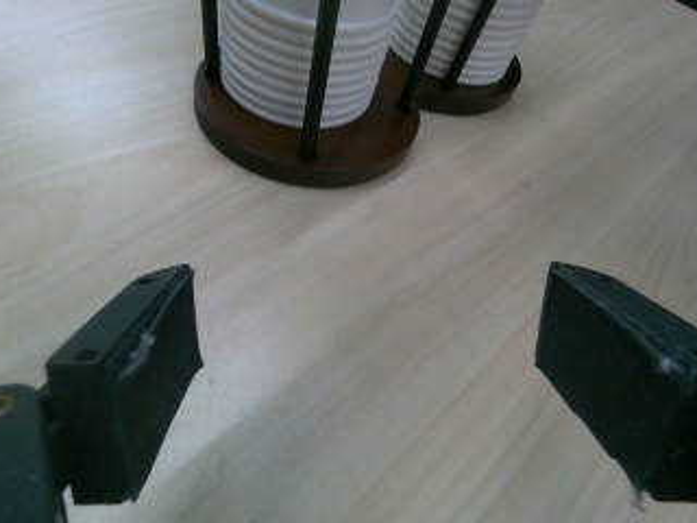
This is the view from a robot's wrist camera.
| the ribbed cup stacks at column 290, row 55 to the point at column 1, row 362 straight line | 14.1 centimeters. |
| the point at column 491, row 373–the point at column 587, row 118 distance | 20.2 centimeters. |
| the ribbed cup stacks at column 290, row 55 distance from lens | 17.7 centimeters. |
